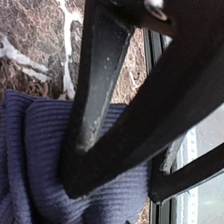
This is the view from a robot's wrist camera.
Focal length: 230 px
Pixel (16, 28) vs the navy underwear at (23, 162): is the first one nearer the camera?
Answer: no
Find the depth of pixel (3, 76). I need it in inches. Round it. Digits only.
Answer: 4
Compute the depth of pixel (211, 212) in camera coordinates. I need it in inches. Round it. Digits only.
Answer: 13
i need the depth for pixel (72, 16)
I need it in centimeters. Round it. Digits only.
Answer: 14
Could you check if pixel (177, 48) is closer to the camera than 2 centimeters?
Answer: no
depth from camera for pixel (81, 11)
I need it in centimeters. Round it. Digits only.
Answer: 15
